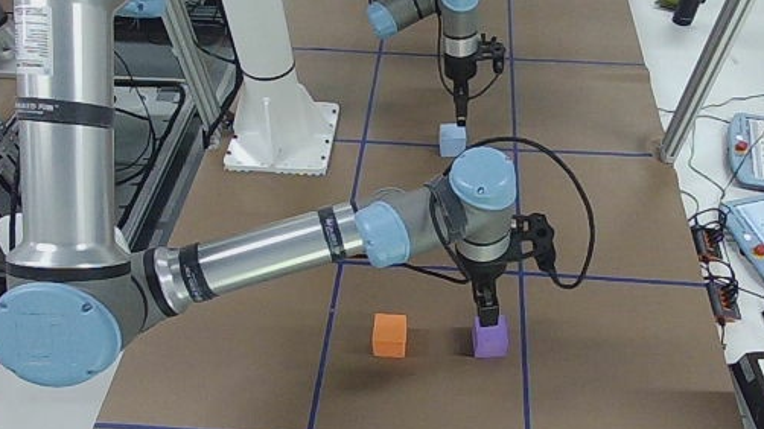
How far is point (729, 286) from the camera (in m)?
1.27
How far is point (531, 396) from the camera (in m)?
1.07
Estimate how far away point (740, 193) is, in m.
1.50
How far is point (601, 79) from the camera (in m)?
1.63
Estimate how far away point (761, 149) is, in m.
1.57
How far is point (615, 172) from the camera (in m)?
1.41
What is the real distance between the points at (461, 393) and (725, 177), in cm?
102.1
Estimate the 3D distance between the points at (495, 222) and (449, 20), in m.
0.67
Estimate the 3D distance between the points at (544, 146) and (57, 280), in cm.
120.7
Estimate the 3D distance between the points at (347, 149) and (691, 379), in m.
0.96
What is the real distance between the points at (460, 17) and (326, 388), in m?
0.80
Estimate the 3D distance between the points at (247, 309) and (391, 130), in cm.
63.7
